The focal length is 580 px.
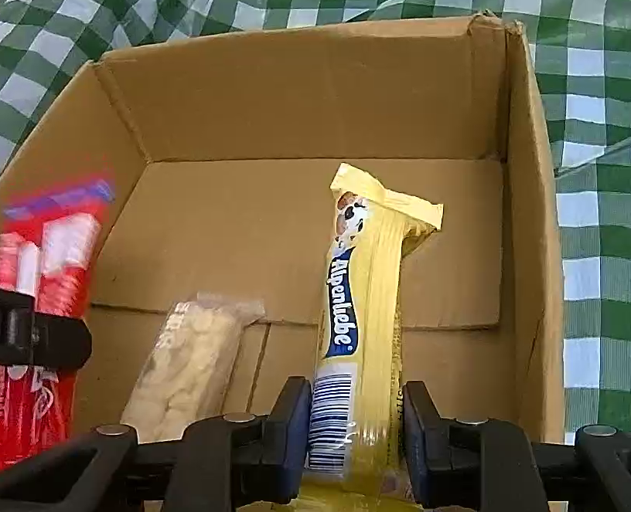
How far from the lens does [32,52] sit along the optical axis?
15.66 inches

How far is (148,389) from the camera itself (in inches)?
10.53

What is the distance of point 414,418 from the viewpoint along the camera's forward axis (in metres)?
0.109

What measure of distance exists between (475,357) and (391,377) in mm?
152

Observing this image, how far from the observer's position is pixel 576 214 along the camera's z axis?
0.343 meters

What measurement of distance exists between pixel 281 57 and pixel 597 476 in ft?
0.991

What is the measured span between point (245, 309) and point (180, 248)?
0.085m

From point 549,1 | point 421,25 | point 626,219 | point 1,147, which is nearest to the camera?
point 421,25

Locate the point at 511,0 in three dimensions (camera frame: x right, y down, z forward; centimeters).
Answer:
(16.0, -21.4, 42.9)

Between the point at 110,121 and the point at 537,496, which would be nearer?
the point at 537,496

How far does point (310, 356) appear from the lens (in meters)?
0.293

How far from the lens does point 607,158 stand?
1.184ft

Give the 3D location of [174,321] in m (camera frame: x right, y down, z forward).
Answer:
(-0.073, 0.034, 0.293)

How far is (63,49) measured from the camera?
0.416 meters

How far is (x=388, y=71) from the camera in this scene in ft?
1.041

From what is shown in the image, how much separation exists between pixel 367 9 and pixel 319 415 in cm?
47.7

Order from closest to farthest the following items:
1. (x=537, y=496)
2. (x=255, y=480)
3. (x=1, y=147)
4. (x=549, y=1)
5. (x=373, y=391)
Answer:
(x=537, y=496), (x=255, y=480), (x=373, y=391), (x=1, y=147), (x=549, y=1)

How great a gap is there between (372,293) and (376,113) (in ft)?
0.731

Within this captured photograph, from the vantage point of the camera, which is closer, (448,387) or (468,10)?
(448,387)

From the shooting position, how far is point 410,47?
30.1 centimetres

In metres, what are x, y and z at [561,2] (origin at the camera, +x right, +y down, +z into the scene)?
(0.201, -0.212, 0.417)

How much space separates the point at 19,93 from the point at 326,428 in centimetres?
37.8

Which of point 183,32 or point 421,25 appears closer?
point 421,25
